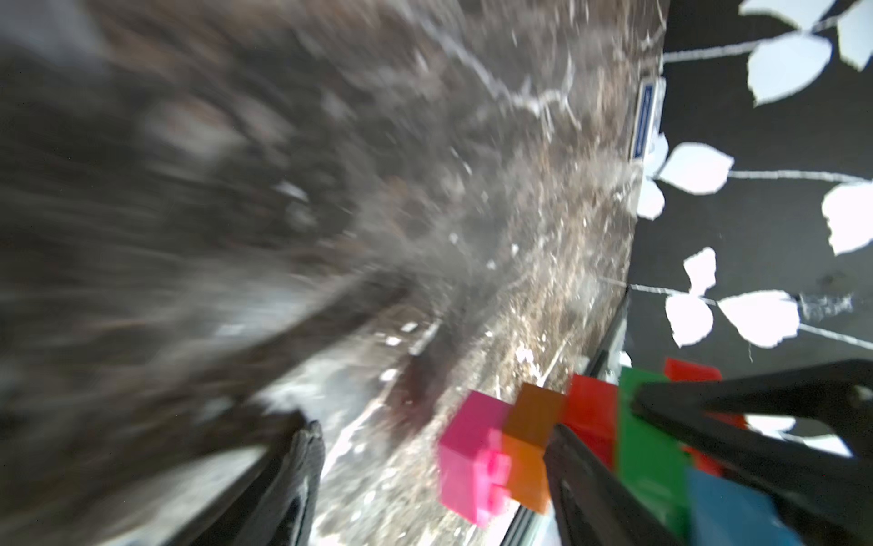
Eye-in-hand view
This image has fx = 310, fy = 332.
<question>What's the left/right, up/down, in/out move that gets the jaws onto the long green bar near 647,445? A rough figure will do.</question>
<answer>0.08 m to the right, 0.01 m down and 0.01 m forward, relative to the hand.</answer>
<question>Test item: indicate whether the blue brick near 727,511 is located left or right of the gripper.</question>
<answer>I'm going with right.</answer>
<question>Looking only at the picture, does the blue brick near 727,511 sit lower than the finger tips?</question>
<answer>Yep.</answer>
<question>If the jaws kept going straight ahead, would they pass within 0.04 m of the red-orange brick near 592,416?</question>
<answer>nope</answer>
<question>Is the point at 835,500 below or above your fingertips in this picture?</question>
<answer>In the picture, the point at 835,500 is below the fingertips.</answer>
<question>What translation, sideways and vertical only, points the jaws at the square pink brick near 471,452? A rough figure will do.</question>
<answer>Roughly 0.02 m to the right and 0.02 m down.</answer>
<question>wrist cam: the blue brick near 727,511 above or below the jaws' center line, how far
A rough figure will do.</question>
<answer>0.01 m down in the wrist view.</answer>
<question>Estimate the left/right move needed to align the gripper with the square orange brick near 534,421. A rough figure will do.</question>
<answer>About 0.04 m to the right.</answer>
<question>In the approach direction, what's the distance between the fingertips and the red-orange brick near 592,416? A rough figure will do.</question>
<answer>That'd be 0.02 m.</answer>
